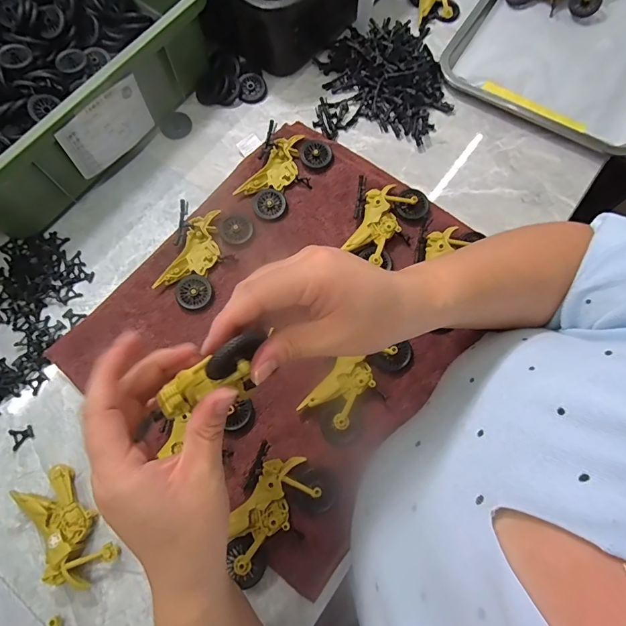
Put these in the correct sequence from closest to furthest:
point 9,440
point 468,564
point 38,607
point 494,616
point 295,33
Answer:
point 494,616 → point 468,564 → point 38,607 → point 9,440 → point 295,33

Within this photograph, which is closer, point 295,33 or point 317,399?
point 317,399

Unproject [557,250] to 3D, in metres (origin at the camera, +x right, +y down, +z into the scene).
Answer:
(0.192, -0.049, 0.301)

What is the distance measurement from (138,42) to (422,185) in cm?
33.8

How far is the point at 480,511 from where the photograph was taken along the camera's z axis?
0.22 meters

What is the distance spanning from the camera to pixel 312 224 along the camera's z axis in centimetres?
43.2

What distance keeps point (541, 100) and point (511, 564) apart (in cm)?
54.7

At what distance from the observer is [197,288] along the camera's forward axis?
404mm

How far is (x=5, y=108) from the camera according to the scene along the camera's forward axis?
1.473 feet

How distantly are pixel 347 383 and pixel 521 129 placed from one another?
385 millimetres

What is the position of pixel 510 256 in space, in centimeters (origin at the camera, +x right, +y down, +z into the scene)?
(14.4, -4.1, 28.0)

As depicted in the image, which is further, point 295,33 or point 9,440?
point 295,33

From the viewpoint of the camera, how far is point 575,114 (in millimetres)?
492

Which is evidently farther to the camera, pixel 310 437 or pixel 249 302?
pixel 310 437

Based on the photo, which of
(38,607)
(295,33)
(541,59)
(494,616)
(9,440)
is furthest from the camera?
(541,59)

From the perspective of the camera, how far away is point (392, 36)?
1.560 feet

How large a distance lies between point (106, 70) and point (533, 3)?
57.2 centimetres

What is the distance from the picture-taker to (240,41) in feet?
1.59

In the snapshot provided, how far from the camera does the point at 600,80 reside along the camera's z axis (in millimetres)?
502

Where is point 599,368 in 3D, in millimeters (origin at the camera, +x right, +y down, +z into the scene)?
(165, 32, 221)

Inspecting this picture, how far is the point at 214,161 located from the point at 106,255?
16.9 centimetres

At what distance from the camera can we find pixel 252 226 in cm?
42.8

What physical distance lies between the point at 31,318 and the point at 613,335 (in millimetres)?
515
